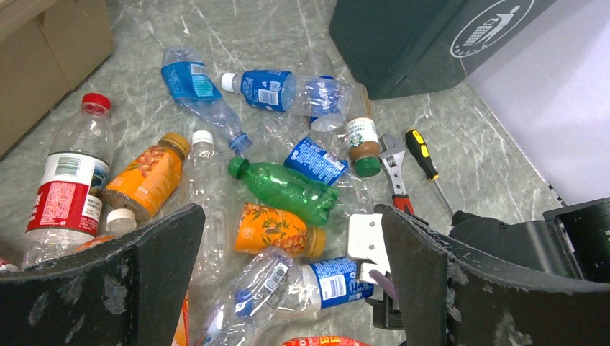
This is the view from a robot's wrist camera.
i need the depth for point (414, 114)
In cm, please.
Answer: About 63.9 cm.
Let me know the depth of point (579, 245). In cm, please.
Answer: About 22.7 cm.
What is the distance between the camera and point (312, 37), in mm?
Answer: About 654 mm.
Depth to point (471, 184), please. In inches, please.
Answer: About 23.5 in.
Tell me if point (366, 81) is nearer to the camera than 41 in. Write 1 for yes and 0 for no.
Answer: 1
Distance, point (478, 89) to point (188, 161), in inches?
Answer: About 29.2 in.
